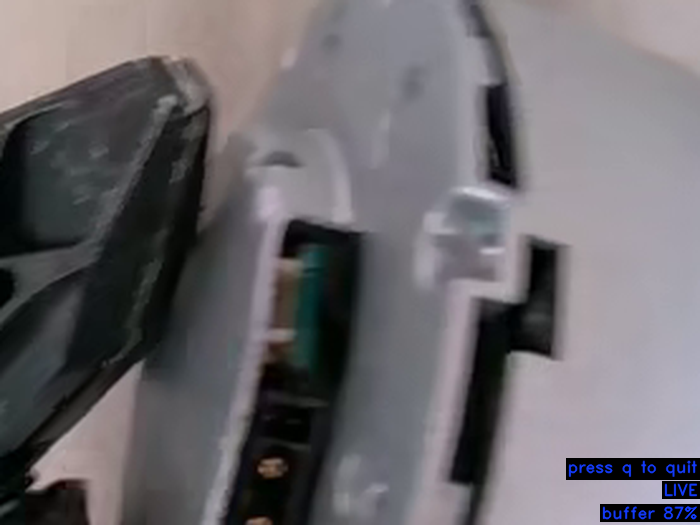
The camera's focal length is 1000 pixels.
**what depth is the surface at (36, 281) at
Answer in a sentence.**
It's about 3.7 inches away.

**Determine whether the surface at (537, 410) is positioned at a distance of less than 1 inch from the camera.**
No.

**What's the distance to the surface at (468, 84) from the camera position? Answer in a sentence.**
It's roughly 2.8 inches from the lens.

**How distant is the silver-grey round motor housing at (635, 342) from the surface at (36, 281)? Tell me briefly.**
About 2.2 inches apart.

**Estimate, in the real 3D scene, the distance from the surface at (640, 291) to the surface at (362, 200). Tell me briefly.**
Straight line: 0.9 inches.

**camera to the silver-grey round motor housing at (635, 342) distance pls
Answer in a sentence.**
The camera is 2.8 inches from the silver-grey round motor housing at (635, 342).

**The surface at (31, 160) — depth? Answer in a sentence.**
I'd estimate 4.0 inches.

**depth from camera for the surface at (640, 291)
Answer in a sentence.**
The depth is 2.8 inches.

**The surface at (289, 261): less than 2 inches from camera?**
No.

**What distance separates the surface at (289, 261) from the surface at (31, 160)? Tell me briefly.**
approx 1.3 inches

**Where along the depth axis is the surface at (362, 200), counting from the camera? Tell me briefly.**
About 3.2 inches.

